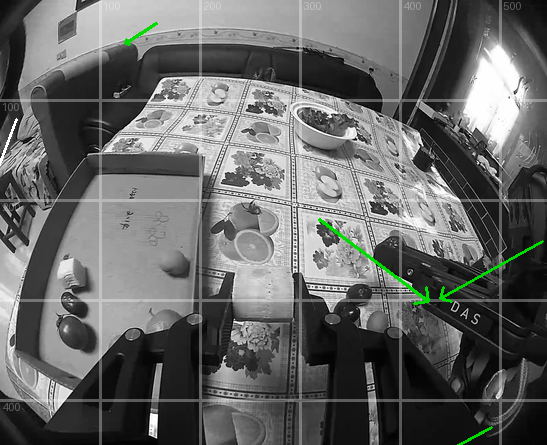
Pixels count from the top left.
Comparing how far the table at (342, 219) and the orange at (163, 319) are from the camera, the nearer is the orange.
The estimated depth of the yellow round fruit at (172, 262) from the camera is 19.1 cm.
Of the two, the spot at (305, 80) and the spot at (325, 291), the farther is the spot at (305, 80).
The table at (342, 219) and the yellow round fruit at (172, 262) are 23.7 cm apart.
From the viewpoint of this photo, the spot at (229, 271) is 22.3 cm away.
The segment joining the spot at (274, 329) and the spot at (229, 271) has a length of 7.8 cm.
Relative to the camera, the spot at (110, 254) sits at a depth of 19.5 cm.
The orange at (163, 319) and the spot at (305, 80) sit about 152.6 cm from each other.
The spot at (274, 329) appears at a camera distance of 19.2 cm.
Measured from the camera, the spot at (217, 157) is 33.8 cm away.
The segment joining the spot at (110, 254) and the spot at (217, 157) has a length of 22.7 cm.
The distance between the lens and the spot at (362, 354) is 5.6 cm.
